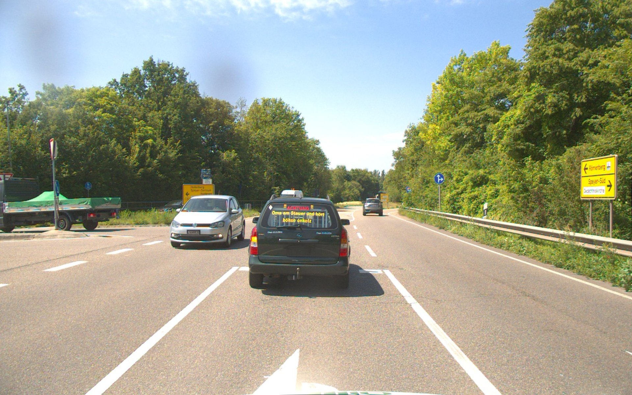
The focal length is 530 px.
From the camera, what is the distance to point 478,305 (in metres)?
7.57

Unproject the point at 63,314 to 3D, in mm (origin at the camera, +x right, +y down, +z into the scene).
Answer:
(-3191, 1417, 6586)

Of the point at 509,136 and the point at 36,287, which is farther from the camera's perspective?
the point at 509,136

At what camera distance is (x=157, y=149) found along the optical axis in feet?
161

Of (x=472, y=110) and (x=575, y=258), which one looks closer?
(x=575, y=258)

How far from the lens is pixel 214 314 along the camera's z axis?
816cm

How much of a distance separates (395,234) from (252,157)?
53513 millimetres

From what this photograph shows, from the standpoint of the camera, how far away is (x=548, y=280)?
9.85 m

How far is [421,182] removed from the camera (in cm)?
4771

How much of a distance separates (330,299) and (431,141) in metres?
44.3

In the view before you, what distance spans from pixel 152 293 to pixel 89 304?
1044 millimetres

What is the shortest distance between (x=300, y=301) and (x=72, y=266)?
5.80m

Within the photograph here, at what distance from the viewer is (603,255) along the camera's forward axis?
10.5m

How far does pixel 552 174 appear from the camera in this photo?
2043 centimetres

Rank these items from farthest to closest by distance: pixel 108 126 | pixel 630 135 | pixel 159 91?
pixel 159 91, pixel 108 126, pixel 630 135

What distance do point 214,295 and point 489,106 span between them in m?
35.4

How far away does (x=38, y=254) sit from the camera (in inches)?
520

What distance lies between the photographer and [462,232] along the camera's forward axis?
2161 centimetres

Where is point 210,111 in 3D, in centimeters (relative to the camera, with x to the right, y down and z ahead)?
(-1325, -945, 6362)

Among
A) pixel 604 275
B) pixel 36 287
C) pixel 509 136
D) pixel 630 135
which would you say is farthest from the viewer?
pixel 509 136

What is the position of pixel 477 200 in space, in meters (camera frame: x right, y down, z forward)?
(8.51, 0.33, 28.97)

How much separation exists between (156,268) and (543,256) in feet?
30.0

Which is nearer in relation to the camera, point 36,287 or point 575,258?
point 36,287
